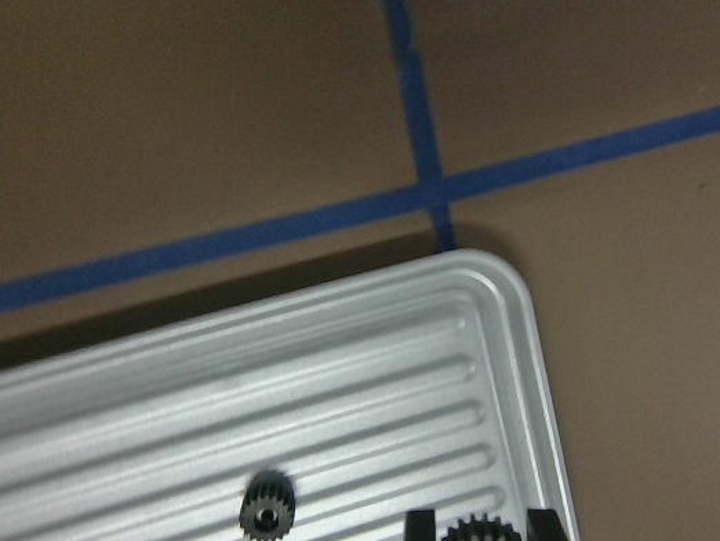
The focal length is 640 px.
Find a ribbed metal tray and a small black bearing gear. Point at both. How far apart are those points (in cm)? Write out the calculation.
Ribbed metal tray: pixel (389, 385), depth: about 26.4 cm
Small black bearing gear: pixel (269, 500), depth: about 25.3 cm
Difference in the image plane: about 6.4 cm
Depth difference = 26.4 - 25.3 = 1.1 cm
Distance = sqrt(difference in the image plane^2 + depth difference^2) = sqrt(6.4^2 + 1.1^2) = 6.5 cm
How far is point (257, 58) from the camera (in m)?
0.234
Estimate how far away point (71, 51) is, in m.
0.224
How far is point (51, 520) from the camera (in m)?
0.253
